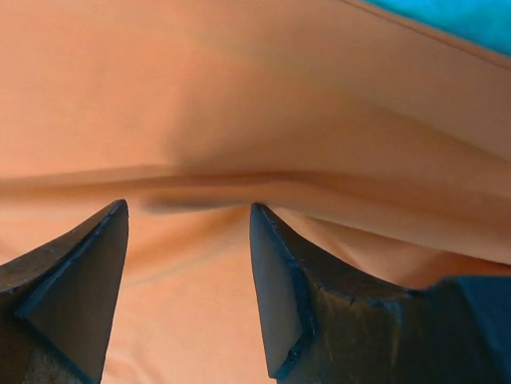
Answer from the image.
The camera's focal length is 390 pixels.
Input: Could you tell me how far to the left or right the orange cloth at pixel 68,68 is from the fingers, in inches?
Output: Probably 2.0 in left.
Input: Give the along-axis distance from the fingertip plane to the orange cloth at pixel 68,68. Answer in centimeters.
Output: Close to 5.3 cm.
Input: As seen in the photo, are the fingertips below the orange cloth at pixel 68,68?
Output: Yes.
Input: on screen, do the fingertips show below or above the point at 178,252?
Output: The fingertips appear above the point at 178,252 in the picture.
